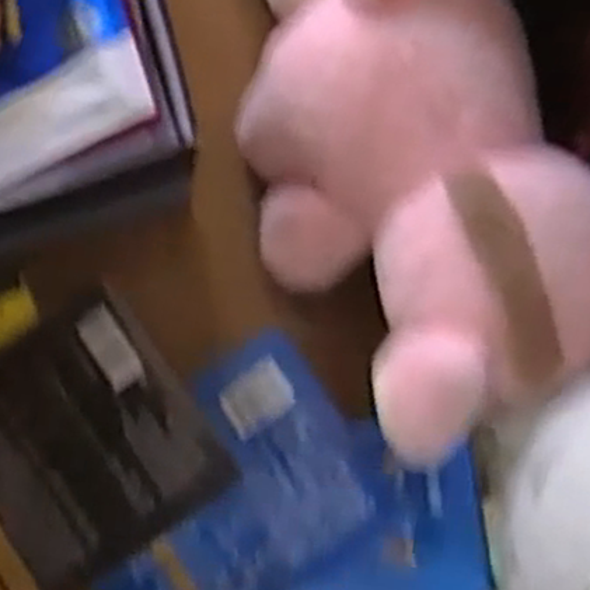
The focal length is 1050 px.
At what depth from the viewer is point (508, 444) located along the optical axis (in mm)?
515

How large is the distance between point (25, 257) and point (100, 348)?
0.076 metres

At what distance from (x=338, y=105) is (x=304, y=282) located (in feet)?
0.330

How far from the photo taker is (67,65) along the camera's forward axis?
0.530 m

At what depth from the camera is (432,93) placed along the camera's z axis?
476mm

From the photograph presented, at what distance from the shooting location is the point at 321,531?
51.2cm

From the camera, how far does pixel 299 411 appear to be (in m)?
0.520

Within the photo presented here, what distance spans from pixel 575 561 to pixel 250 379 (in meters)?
0.187

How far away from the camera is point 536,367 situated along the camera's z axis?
1.488ft

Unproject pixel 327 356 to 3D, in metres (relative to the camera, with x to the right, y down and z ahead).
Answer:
(0.017, 0.034, 0.586)

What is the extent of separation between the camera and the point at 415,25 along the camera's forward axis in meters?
0.481

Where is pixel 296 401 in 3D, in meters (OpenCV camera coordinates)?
(0.000, 0.053, 0.521)

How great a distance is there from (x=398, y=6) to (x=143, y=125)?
0.131 meters

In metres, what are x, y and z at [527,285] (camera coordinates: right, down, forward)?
(0.093, -0.004, 0.442)

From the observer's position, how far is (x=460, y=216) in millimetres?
459

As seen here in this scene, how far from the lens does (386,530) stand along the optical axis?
50.9 centimetres

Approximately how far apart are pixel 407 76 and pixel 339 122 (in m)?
0.036
